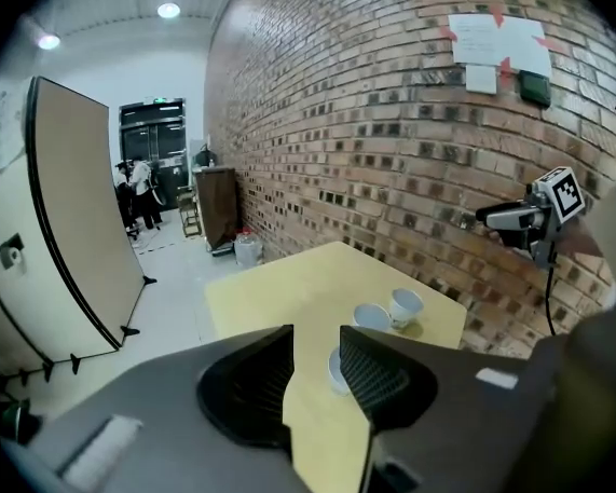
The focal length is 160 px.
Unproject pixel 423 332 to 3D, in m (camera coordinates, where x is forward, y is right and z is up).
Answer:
(0.328, 0.290, -0.219)

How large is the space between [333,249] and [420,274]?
36.4 centimetres

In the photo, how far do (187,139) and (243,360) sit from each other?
17.555 feet

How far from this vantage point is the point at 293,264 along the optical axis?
1.941 feet

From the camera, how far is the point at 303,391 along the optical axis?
0.23 meters

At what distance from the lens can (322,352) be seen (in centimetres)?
30.2

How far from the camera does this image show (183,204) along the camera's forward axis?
2413 millimetres

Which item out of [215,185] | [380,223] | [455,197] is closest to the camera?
[455,197]

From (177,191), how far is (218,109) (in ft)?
5.30

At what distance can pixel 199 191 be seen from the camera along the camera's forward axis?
4.809ft

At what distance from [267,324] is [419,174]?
2.036ft

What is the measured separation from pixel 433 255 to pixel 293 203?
82.2 centimetres

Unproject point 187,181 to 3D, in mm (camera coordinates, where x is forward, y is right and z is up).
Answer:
(3661, -3236, 1734)

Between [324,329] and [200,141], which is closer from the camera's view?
[324,329]

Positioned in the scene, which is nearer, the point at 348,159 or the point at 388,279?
the point at 388,279

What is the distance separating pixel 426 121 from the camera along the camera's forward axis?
0.36 metres

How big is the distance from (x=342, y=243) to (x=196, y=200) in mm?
1715

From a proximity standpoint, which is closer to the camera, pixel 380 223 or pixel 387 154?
pixel 387 154

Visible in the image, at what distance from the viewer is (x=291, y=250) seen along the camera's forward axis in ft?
3.95

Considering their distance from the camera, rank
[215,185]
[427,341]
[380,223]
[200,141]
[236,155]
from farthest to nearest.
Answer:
[200,141]
[236,155]
[215,185]
[380,223]
[427,341]

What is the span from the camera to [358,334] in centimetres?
8.0

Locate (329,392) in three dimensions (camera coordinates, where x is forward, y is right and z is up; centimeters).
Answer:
(22.9, 3.6, -25.9)

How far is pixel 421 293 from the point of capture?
0.46m
